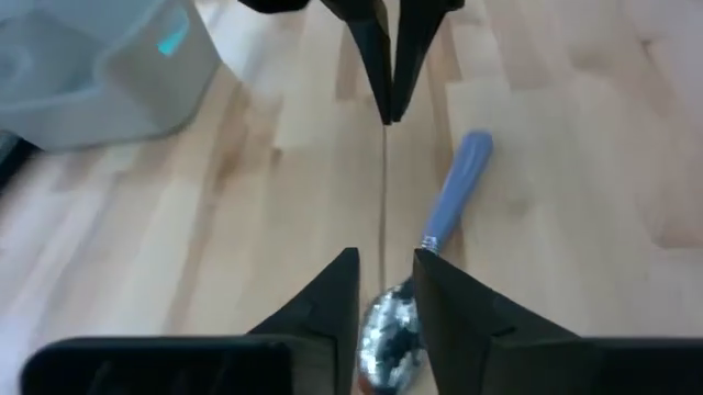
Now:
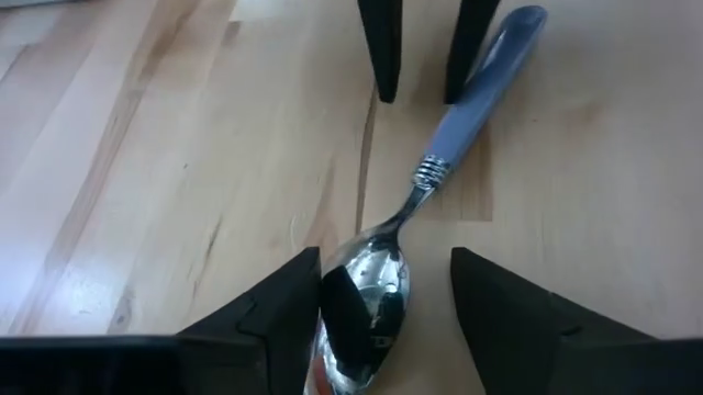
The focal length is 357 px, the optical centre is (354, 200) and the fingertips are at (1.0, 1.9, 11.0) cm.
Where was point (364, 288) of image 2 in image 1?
[385, 325]
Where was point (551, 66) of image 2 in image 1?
[499, 171]
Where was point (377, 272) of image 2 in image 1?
[394, 310]
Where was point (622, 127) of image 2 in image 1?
[547, 218]
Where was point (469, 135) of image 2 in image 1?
[451, 221]
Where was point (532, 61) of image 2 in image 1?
[486, 170]
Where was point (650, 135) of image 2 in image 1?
[563, 222]
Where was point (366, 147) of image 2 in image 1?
[382, 234]
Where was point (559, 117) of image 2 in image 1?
[506, 209]
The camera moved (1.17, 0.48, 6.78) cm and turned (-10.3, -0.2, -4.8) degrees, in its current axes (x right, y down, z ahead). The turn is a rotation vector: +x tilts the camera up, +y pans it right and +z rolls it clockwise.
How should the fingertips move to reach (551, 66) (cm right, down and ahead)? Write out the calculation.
In image 1: (499, 171)
Lens distortion: small
Corrected for the turn = (499, 171) rotated by (10.3, 0.2, 4.8) degrees = (509, 118)
Disparity in y = 118 - 66 = 52 px
Pixels from centre = 118 - 200 = -82 px
Depth = (focal length · move down - pixels from centre · move ahead) / disparity = (357 · 0.48 - (-82) · 6.78) / 52 = (171.36 - (-555.96)) / 52 = 727.32 / 52 = 14.0 cm
Right of the camera = (x - centre x) · depth / focal length = (551 - 354) · 14.0 / 357 = 7.7 cm
Down from the camera = (y - centre y) · depth / focal length = (66 - 200) · 14.0 / 357 = -5.3 cm
Offset = (right, down, depth) - fingertips = (7.7, -5.3, 14.0) - (1.0, 1.9, 11.0) = (6.7, -7.2, 3.0) cm
Between the fingers? no
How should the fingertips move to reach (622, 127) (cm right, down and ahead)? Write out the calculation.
In image 1: (547, 218)
Lens distortion: small
Corrected for the turn = (547, 218) rotated by (10.3, 0.2, 4.8) degrees = (550, 170)
Disparity in x = 550 - 622 = -72 px
Pixels from centre = 550 - 354 = 196 px
Depth = (focal length · move right - pixels from centre · move ahead) / disparity = (357 · 1.17 - 196 · 6.78) / (-72) = (417.69 - 1328.88) / (-72) = -911.19 / (-72) = 12.7 cm
Right of the camera ≈ 9.7 cm
Down from the camera ≈ -2.6 cm
Offset = (right, down, depth) - fingertips = (9.7, -2.6, 12.7) - (1.0, 1.9, 11.0) = (8.7, -4.5, 1.7) cm
Between the fingers? no
